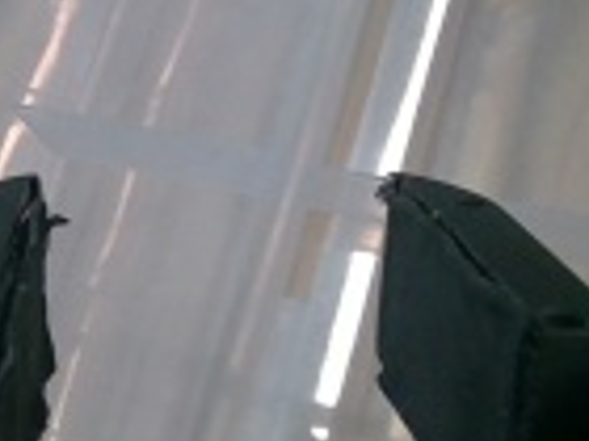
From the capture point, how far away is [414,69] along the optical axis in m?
0.353

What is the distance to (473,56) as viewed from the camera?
13.80 inches

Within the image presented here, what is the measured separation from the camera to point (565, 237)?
1.062ft

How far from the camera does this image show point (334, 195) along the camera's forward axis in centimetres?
34.0

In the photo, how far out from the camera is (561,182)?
1.085 ft

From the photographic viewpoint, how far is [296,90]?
35.6cm

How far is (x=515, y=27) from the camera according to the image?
13.88 inches

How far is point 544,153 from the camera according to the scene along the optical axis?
0.335 m

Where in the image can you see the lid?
[241,52]
